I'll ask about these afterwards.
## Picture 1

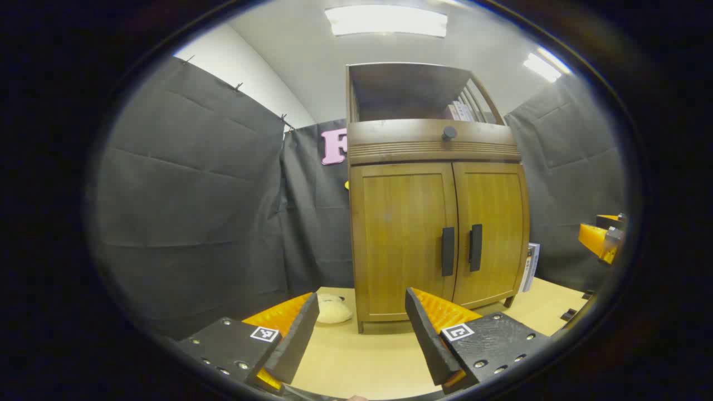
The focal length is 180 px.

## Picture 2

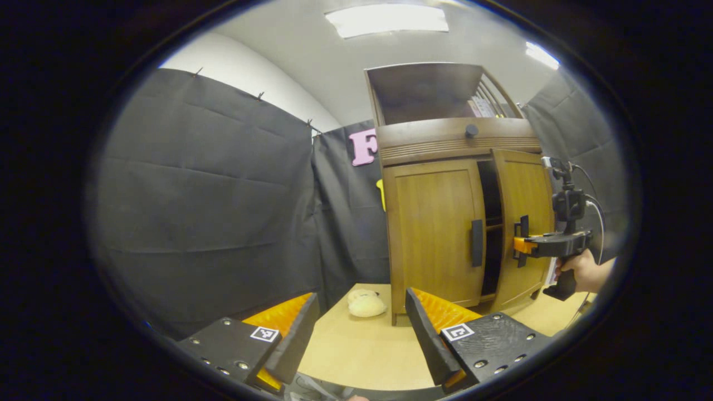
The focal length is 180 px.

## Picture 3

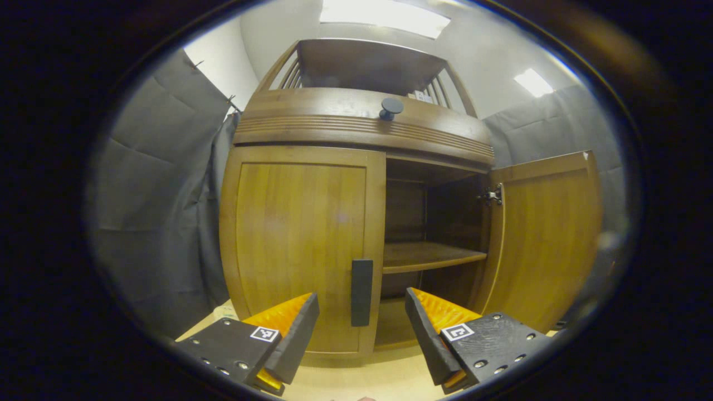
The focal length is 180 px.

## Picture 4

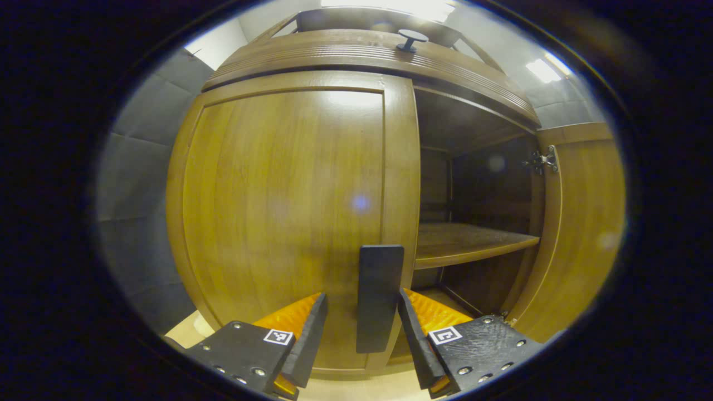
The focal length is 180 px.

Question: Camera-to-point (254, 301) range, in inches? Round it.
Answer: 6 inches

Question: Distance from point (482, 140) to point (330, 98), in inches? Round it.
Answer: 15 inches

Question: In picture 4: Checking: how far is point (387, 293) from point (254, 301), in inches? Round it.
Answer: 6 inches

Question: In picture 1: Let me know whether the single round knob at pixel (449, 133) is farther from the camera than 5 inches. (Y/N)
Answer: Y

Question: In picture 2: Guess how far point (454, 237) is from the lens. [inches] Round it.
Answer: 11 inches

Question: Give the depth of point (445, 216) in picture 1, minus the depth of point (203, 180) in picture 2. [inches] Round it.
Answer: -6 inches

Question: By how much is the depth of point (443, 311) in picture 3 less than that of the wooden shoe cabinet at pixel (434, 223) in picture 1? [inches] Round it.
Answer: 8 inches

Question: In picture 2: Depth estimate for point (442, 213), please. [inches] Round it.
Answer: 11 inches

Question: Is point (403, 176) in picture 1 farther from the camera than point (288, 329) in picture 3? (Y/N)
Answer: Y

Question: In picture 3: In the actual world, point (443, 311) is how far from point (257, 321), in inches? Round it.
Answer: 4 inches

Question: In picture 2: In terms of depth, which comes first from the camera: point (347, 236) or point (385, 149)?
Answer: Point (385, 149)

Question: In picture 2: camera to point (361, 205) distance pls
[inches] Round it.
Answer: 36 inches

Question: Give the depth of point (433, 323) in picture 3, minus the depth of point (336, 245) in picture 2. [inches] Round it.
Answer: -34 inches

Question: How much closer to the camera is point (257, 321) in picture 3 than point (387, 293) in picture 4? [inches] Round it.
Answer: 3 inches

